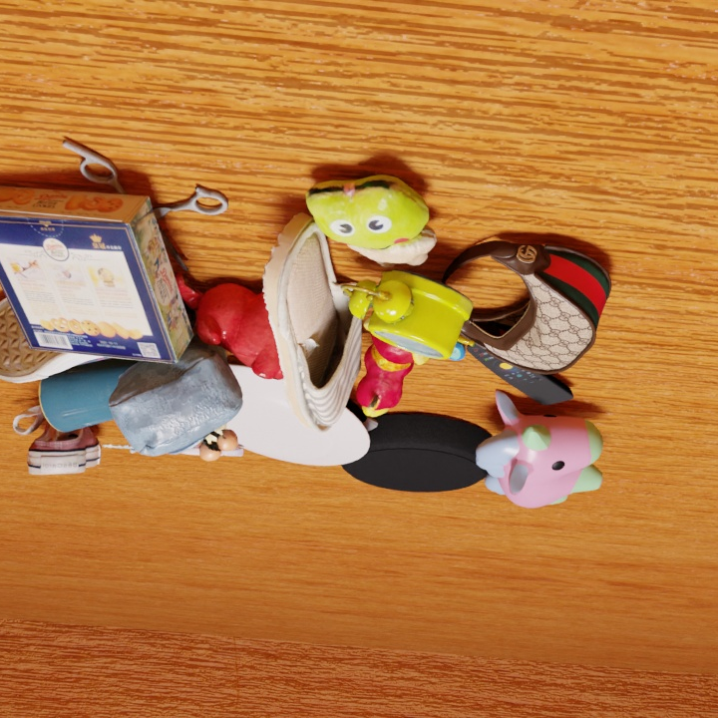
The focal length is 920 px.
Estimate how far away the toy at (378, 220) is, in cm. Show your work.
Edge pixels: (309, 212), (429, 212)
Actual size parallel to the image plane ≈ 9.4 cm
Apparent size = 429 - 309 = 120 px
Depth = focal length * actual size / apparent size = 920 * 9.4 / 120 = 72.1 cm
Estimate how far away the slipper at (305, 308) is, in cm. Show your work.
Edge pixels: (291, 219), (337, 420)
Actual size parallel to the image plane ≈ 18.2 cm
Apparent size = sqrt((337 - 291)^2 + (420 - 219)^2) = 206 px
Depth = focal length * actual size / apparent size = 920 * 18.2 / 206 = 81.3 cm
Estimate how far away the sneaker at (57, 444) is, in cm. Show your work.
Edge pixels: (15, 432), (95, 432)
Actual size parallel to the image plane ≈ 9.8 cm
Apparent size = 95 - 15 = 80 px
Depth = focal length * actual size / apparent size = 920 * 9.8 / 80 = 112.7 cm
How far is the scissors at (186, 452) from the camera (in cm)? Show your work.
Edge pixels: (101, 447), (244, 451)
Actual size parallel to the image plane ≈ 18.0 cm
Apparent size = sqrt((244 - 101)^2 + (451 - 447)^2) = 143 px
Depth = focal length * actual size / apparent size = 920 * 18.0 / 143 = 115.8 cm
